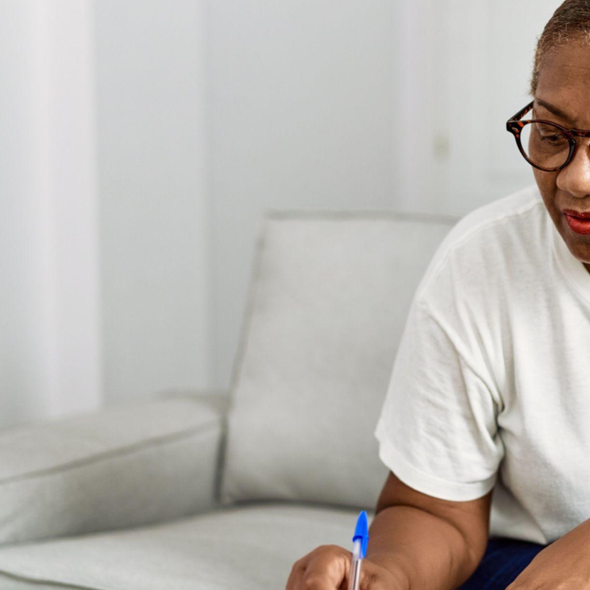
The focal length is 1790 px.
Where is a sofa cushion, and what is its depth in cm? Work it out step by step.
Position in the image: (320, 355)
Endpoints: (279, 497), (362, 215)
Size in the image = √((362 − 279)² + (497 − 215)²) = 294 px
Actual size ≈ 39.9 cm
Depth = focal length × actual size / size in the image = 1790 × 39.9 / 294 = 242.9 cm
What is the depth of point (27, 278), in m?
2.97
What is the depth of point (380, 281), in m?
2.42
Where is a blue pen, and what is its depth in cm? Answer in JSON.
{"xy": [355, 573], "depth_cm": 135.9}
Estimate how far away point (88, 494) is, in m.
2.19
